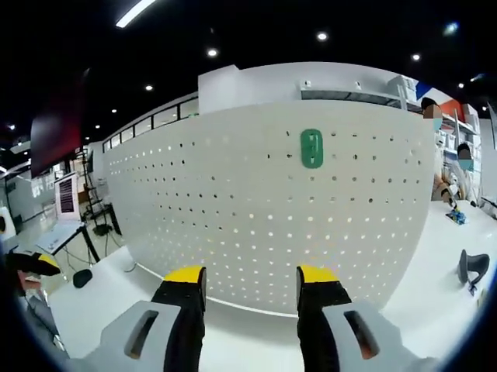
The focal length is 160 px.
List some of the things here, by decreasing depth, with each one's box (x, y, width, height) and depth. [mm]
- metal shelf: [301, 88, 177, 47]; 1778 mm
- white pegboard: [104, 101, 329, 213]; 211 mm
- green plastic part: [301, 129, 23, 40]; 168 mm

